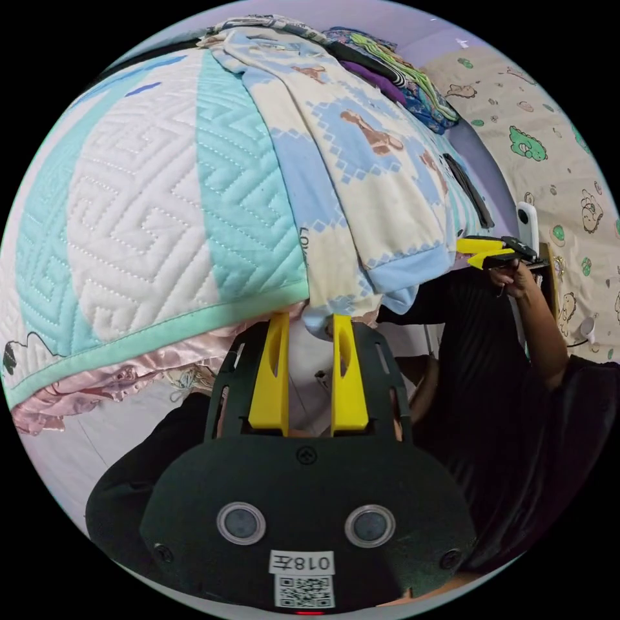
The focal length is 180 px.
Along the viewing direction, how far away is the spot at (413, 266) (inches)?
6.7 inches.
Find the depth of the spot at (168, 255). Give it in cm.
8.4 centimeters.
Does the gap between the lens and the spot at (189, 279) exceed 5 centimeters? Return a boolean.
True
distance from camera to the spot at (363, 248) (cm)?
16.7 centimeters.
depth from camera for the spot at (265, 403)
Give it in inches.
2.7 inches.
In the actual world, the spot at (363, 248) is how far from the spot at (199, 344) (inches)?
7.2 inches.
